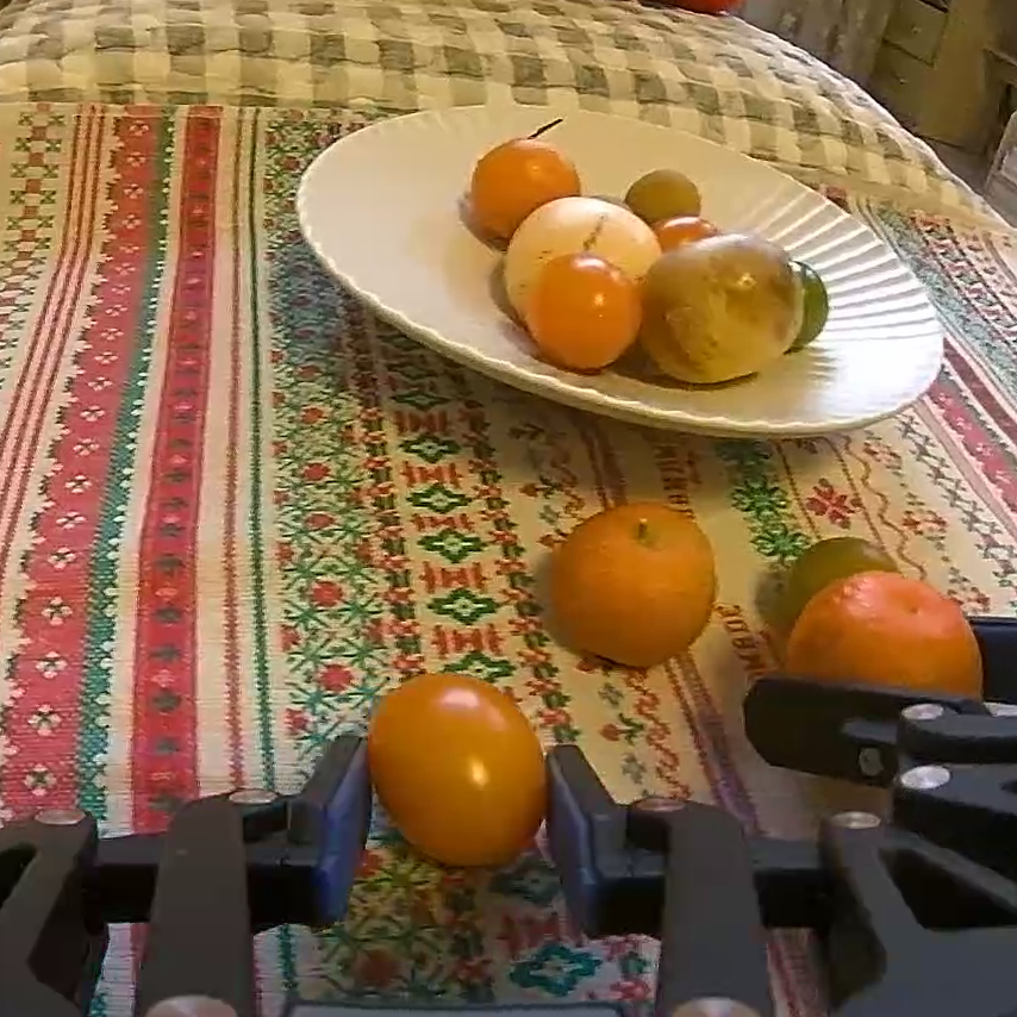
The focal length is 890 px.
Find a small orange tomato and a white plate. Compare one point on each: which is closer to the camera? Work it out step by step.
Small orange tomato: pixel (585, 304), depth ≈ 22.7 cm
White plate: pixel (379, 197), depth ≈ 28.1 cm
Depths: 22.7 < 28.1
Answer: small orange tomato
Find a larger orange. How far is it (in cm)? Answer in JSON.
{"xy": [875, 626], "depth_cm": 16.3}
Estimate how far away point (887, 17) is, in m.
1.855
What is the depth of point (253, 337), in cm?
27.5
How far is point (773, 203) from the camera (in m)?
0.318
